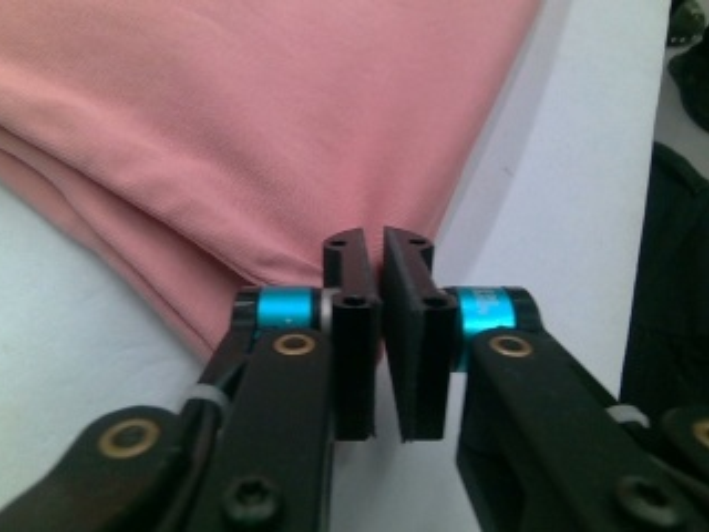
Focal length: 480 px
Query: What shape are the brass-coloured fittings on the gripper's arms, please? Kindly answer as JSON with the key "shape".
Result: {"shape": "ring"}
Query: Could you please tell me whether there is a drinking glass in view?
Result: No, there isn't.
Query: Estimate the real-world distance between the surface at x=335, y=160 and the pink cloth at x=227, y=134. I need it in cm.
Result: Straight line: 3.1 centimetres.
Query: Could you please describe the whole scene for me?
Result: A black gripper with shiny blue parts is at the corner of a piece of plain pink fabric, which lies in folds on a white surface. Some dark items can be seen beyond the surface on the right.
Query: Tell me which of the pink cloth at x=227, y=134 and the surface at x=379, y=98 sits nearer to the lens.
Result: Going with the pink cloth at x=227, y=134.
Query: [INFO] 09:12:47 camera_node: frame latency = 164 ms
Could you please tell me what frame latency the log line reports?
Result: 164 ms
